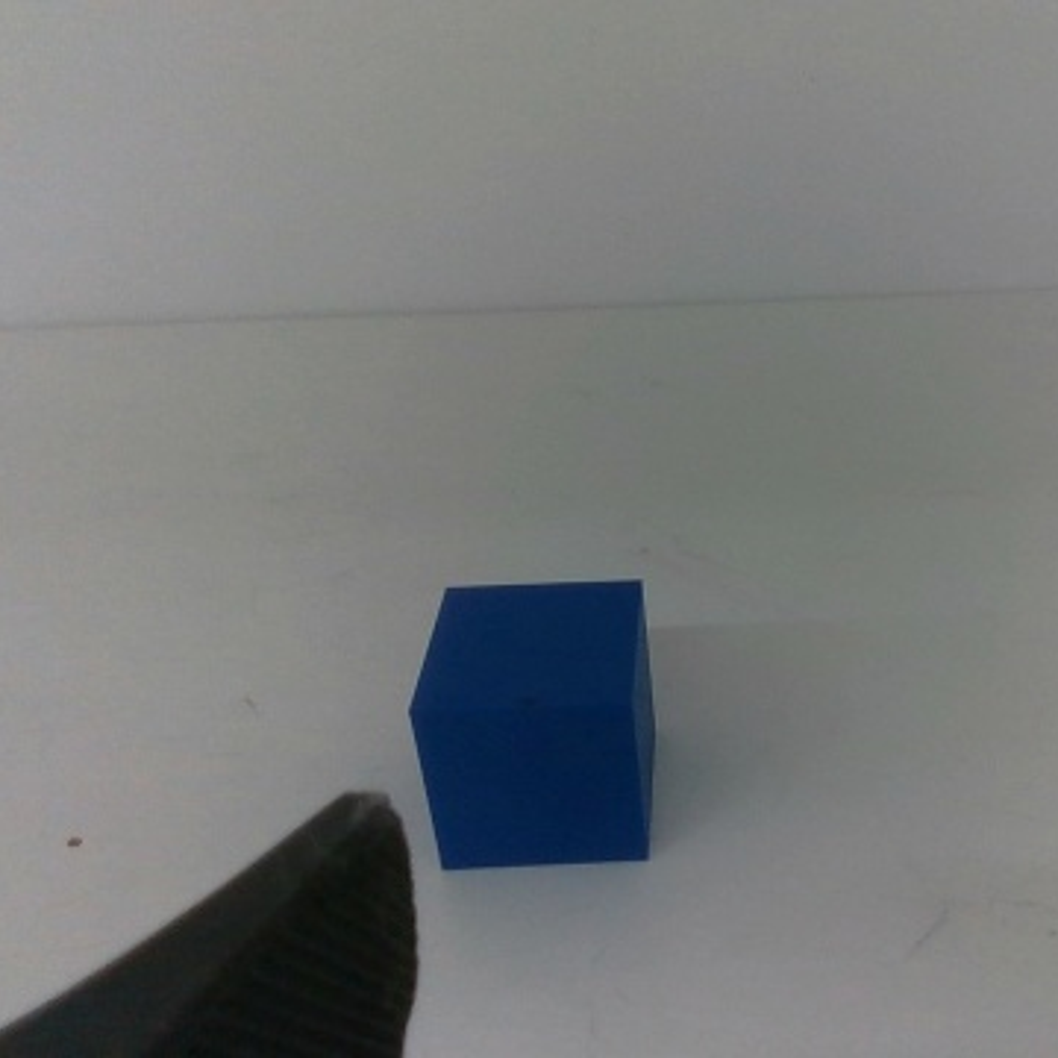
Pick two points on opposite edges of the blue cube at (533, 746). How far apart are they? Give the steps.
Actual size ≈ 6.8 cm
Edge pixels: (525, 586), (539, 865)
Apparent size = √((539 − 525)² + (865 − 586)²) = 279 px
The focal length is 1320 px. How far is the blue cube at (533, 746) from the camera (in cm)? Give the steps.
Depth = focal length × actual size / apparent size = 1320 × 6.8 / 279 = 32.2 cm
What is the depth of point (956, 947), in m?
0.30
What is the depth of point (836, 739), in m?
0.36
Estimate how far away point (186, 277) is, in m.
0.62
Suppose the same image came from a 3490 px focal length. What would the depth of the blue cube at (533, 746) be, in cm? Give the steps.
Depth = focal length × actual size / apparent size = 3490 × 6.8 / 279 = 85.1 cm
